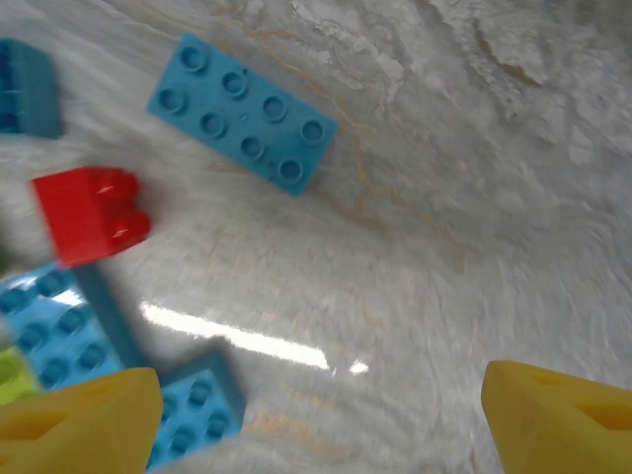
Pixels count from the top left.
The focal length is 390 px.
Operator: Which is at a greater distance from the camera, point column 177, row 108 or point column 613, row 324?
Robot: Point column 613, row 324 is the farther one.
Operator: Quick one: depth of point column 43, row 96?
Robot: Around 5.6 inches.
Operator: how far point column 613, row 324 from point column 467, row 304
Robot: Roughly 3.0 inches in a straight line.
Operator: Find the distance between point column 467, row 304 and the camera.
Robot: Its depth is about 7.0 inches.
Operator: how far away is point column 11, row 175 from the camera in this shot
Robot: 6.1 inches, roughly.
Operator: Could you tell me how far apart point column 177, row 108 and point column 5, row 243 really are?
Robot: Around 3.8 inches.
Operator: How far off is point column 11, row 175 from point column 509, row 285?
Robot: Just about 8.6 inches.
